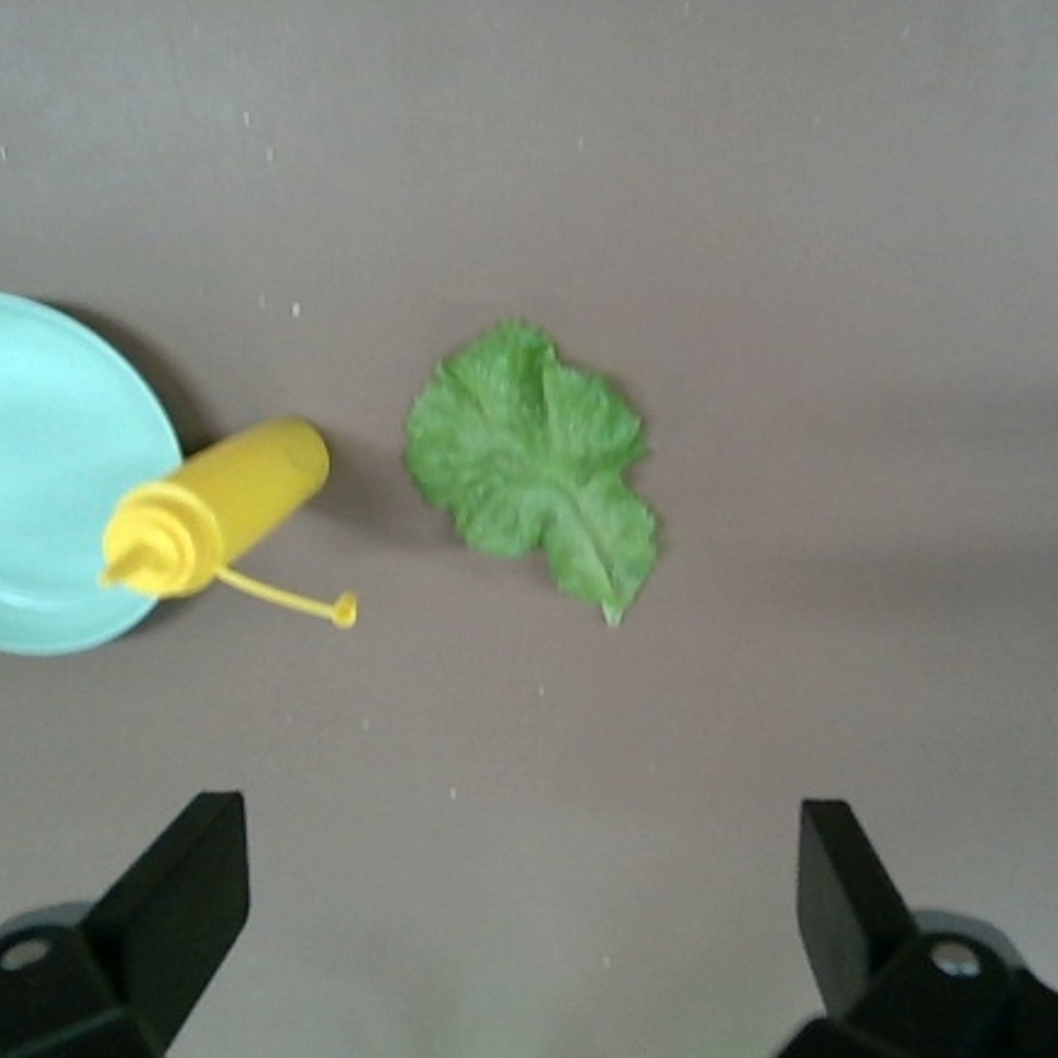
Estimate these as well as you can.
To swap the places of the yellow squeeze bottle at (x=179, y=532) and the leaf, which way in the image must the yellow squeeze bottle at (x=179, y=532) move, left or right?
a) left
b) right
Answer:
b
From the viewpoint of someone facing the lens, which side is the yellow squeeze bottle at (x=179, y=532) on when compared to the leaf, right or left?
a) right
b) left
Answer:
a
